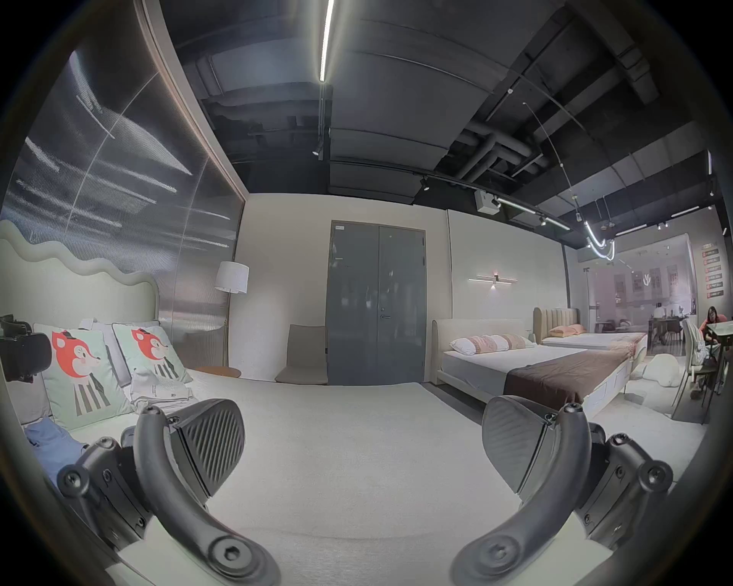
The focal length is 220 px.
Q1. Let me know the depth of point (424, 295). Tell me briefly.
A1. The distance from the camera to point (424, 295) is 10.3 feet.

Q2. Is point (346, 181) or point (469, 225) the nearer one? Use a full sentence.
A2. Of point (346, 181) and point (469, 225), the one in front from the camera's view is point (346, 181).

Q3. Quick one: depth of point (305, 206)? Use a full sentence.
A3. Relative to the camera, point (305, 206) sits at a depth of 9.8 feet.

Q4. What's the depth to point (480, 358)? Tell me briefly.
A4. Judging by eye, point (480, 358) is 7.2 feet from the camera.

Q5. Distance of point (309, 152) from the lens? Tell me briefly.
A5. The camera is separated from point (309, 152) by 10.1 feet.

Q6. How far does the camera sit from point (347, 107)? Tell me briefly.
A6. The z-distance from the camera to point (347, 107) is 4.9 feet.

Q7. Estimate, in the real 3D scene, the distance from point (305, 206) to point (424, 295). Tell me briefly.
A7. The 3D distance between point (305, 206) and point (424, 295) comes to 7.3 feet.

